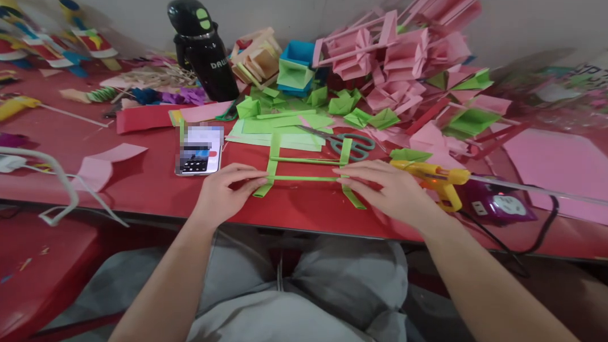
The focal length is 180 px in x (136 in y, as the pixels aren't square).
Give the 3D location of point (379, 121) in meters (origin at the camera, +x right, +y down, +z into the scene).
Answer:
(0.167, -0.149, 0.416)

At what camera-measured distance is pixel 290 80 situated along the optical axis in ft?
1.35

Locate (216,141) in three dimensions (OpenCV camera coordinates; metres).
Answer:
(-0.181, -0.080, 0.344)

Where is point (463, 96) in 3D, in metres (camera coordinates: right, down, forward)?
(0.341, -0.215, 0.417)

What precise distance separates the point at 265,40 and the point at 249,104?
0.20 metres

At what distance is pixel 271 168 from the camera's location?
0.35 meters

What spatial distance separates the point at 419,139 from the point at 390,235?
259 mm

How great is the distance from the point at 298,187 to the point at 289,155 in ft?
0.30

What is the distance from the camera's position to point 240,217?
11.23 inches

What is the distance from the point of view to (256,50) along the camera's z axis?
39.5cm

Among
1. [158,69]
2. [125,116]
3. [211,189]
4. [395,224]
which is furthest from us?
[158,69]

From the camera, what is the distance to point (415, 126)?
41.3 cm

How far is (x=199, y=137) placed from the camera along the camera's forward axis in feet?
1.14

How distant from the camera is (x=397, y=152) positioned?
1.242 ft

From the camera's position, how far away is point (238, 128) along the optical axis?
393mm

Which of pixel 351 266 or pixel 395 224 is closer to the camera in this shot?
pixel 395 224

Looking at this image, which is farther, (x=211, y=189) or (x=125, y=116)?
(x=125, y=116)

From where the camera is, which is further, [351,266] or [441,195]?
[351,266]

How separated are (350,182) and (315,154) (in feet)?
0.41

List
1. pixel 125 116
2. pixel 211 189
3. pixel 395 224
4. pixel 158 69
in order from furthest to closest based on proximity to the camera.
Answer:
pixel 158 69 > pixel 125 116 > pixel 395 224 > pixel 211 189

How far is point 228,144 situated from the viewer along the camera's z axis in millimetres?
367

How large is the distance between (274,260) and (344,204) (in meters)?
0.28

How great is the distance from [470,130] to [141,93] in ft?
2.48
